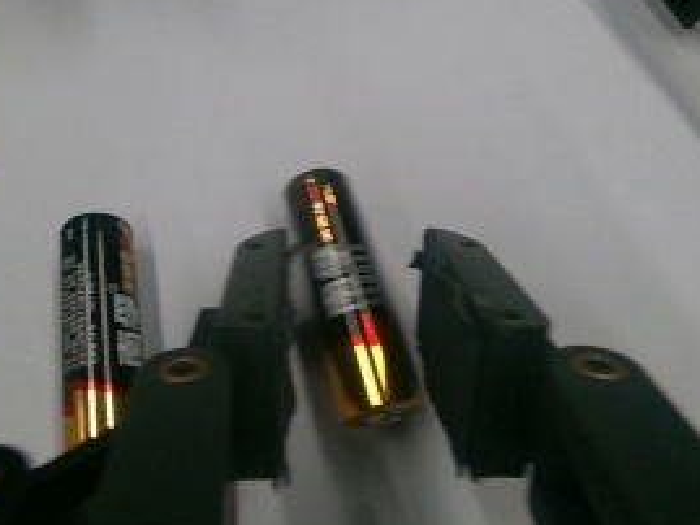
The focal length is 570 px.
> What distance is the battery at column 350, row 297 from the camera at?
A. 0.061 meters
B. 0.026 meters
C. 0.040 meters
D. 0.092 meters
D. 0.092 meters
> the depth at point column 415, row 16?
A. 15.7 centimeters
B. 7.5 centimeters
A. 15.7 centimeters
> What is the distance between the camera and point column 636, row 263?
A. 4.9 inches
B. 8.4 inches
A. 4.9 inches
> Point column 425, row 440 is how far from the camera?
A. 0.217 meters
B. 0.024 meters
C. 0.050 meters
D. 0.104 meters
D. 0.104 meters
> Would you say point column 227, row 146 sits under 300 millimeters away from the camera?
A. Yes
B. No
A. Yes
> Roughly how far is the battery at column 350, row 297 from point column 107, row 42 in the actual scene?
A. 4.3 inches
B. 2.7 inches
A. 4.3 inches
